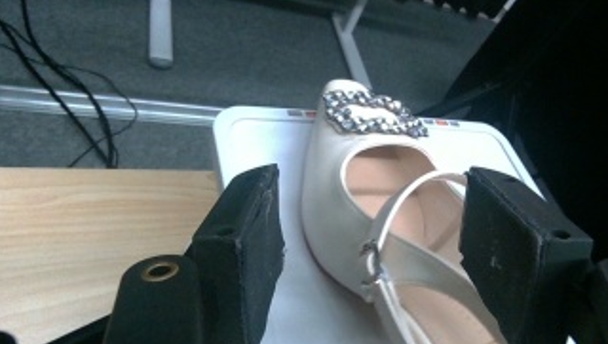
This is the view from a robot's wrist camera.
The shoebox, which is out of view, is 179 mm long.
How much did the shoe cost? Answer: Can't tell from the photo.
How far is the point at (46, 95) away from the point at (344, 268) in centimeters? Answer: 122 cm
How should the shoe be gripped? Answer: Gently by its sides, avoiding the decoration.
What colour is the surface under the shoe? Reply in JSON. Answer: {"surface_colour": "white"}
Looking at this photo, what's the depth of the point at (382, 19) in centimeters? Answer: 211 cm
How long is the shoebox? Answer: 179 mm
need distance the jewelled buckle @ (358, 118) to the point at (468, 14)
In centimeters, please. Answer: 261 cm
